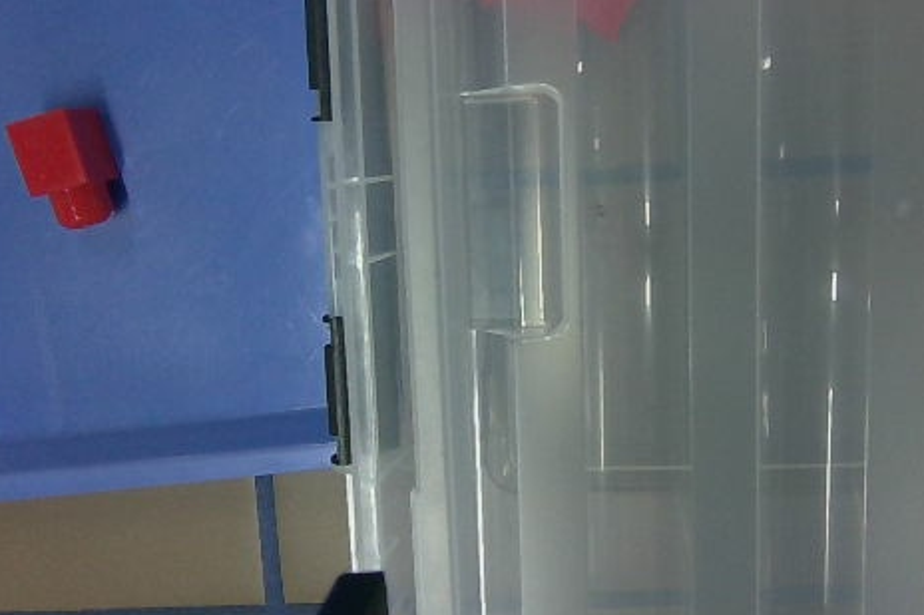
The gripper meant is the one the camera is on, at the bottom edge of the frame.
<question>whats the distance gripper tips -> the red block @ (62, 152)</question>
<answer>413 millimeters</answer>
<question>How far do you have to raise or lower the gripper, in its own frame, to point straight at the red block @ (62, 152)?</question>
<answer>up by 77 millimeters</answer>
